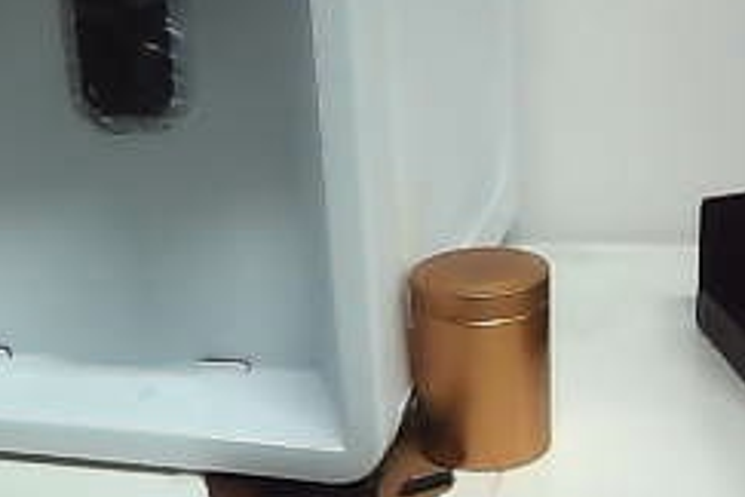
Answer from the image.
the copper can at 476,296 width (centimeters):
4.4
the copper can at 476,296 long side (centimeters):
7.4
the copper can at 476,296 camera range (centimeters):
44.9
